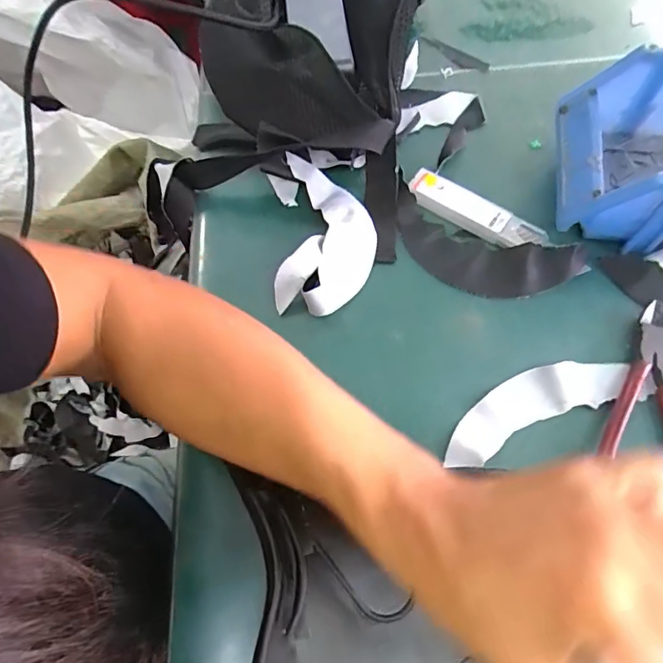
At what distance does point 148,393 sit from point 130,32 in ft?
3.680

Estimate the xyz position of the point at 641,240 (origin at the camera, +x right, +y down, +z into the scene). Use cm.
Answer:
(21.8, -6.4, 34.9)

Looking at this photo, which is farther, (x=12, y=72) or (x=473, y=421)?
(x=12, y=72)

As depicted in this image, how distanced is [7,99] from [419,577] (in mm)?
1033

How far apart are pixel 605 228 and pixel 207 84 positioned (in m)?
0.350

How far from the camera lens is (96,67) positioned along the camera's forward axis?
102.4 centimetres

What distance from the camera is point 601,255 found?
1.177 feet

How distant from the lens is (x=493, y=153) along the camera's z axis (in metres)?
0.415

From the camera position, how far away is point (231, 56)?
40.2 cm

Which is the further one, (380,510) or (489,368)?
(489,368)

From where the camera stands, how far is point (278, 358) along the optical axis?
249 millimetres

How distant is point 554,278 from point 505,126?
0.153 m

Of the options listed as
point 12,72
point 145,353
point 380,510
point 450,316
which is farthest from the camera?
point 12,72

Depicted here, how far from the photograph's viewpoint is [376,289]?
1.196ft

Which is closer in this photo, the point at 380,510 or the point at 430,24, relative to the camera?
the point at 380,510

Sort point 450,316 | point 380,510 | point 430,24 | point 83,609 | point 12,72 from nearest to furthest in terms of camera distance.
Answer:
1. point 83,609
2. point 380,510
3. point 450,316
4. point 430,24
5. point 12,72

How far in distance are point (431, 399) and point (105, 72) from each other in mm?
1050

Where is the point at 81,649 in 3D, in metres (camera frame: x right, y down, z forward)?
(-0.083, 0.106, 0.162)

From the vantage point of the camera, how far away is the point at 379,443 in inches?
8.88

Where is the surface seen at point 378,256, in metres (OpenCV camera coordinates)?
(0.035, -0.056, 0.371)

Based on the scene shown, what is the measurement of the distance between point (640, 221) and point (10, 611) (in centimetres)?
39.1

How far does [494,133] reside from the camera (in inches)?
16.55

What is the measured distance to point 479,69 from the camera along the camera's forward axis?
17.62 inches
